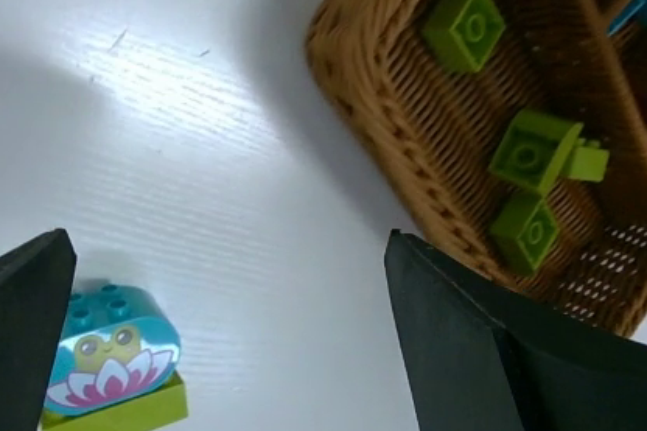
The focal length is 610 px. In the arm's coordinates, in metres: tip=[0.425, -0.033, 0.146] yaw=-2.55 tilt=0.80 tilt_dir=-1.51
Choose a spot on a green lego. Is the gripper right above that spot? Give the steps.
Green lego: pixel (464, 27)
Where the gripper would land: (97, 158)
Gap right in the picture: about 0.172 m
Gap up in the picture: about 0.055 m
Picture right, in the arm's axes = (cos(yaw), sin(yaw)) = (cos(-2.55), sin(-2.55)) = (-0.830, -0.558)
Picture up, in the arm's axes = (-sin(yaw), cos(yaw)) = (0.558, -0.830)
Move = gap right * picture right + gap up * picture up = 0.172 * (-0.830, -0.558) + 0.055 * (0.558, -0.830) = (-0.112, -0.142) m
Goal = tip + move = (0.425, -0.033) + (-0.112, -0.142) = (0.313, -0.175) m
Distance to move = sqrt((-0.112)^2 + (-0.142)^2) = 0.181 m
Lined up (within 0.02 m)? 0.181 >= 0.02, so no
